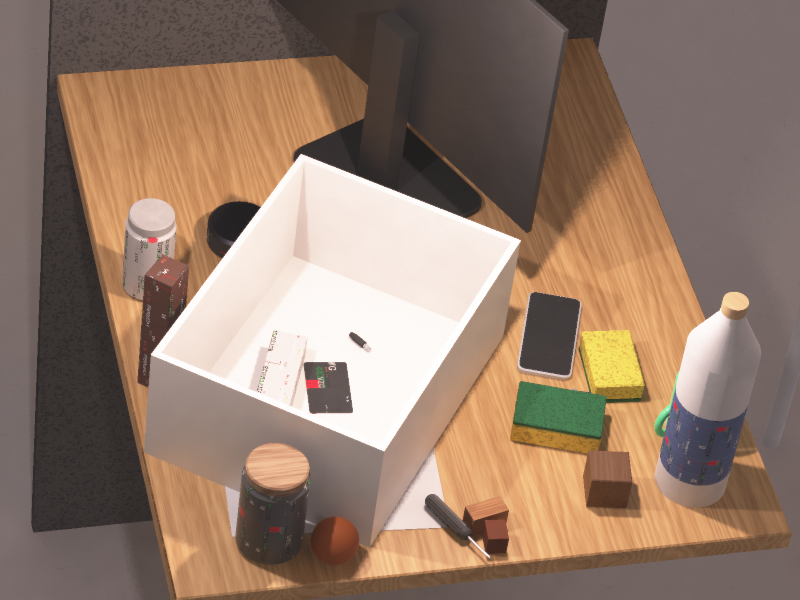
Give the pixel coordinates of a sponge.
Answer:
(611, 365)

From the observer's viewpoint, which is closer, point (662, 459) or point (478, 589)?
point (662, 459)

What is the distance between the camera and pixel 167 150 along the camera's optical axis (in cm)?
419.8

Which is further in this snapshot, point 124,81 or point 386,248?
point 124,81

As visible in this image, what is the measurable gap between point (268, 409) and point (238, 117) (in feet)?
2.284

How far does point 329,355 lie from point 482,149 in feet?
1.050

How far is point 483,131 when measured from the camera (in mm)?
3958

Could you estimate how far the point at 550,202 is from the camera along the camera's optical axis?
420.5cm

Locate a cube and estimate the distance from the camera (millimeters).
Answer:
(607, 479), 3801 millimeters

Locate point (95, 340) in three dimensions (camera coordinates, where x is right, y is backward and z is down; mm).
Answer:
(-446, -4666, 59)

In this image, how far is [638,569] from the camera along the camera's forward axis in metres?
5.021

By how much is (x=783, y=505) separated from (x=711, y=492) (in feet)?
4.389

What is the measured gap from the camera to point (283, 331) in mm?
3982

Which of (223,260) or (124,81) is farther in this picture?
(124,81)

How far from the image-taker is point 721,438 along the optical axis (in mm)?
3766

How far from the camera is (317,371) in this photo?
3.939 metres

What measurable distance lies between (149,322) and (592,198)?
0.704 m

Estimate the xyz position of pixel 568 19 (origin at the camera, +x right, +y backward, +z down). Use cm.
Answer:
(23.4, -441.8, -38.9)

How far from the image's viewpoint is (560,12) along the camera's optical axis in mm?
4405
